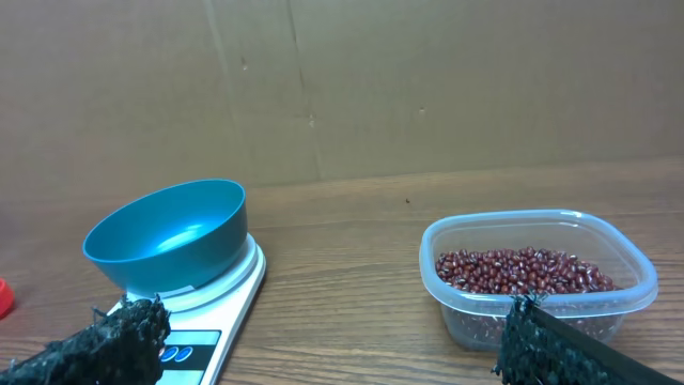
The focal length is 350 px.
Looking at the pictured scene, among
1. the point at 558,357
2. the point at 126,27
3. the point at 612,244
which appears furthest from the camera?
the point at 126,27

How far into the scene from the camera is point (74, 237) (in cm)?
60.1

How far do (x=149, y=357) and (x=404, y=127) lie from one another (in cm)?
54.7

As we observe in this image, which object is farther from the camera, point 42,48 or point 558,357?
point 42,48

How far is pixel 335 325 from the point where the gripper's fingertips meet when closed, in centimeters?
25.6

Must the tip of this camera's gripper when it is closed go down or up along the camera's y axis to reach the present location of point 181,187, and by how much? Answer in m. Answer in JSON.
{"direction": "up", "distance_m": 0.039}

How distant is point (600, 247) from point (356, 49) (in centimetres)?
42.2

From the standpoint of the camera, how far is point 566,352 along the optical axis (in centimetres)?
7.0

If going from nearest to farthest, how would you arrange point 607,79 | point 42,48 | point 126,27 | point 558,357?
point 558,357 → point 607,79 → point 126,27 → point 42,48

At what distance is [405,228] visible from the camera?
1.522 ft

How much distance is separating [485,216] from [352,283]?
15.7 centimetres

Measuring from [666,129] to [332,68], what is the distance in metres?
0.519

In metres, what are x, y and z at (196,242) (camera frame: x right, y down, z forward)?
(-0.131, 0.047, 0.316)

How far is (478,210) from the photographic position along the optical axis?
0.477 meters

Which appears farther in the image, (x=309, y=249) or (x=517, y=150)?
(x=517, y=150)

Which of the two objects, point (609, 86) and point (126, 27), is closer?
point (609, 86)

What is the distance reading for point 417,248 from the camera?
0.421m

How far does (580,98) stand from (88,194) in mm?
970

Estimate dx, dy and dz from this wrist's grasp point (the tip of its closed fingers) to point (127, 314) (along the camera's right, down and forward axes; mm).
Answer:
(-48, -7, -16)

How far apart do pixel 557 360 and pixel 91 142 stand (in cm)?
85.4

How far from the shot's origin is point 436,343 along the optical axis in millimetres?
297

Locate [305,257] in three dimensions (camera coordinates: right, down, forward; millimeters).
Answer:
(-43, 84, 441)

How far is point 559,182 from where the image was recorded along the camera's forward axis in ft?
1.678

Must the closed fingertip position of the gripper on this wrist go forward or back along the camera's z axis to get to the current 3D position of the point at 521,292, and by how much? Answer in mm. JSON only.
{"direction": "forward", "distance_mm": 188}

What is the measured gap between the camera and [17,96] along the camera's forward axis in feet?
2.266

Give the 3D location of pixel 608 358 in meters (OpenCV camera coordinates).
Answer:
(0.050, 0.031, 0.063)

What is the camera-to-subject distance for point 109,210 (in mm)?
693
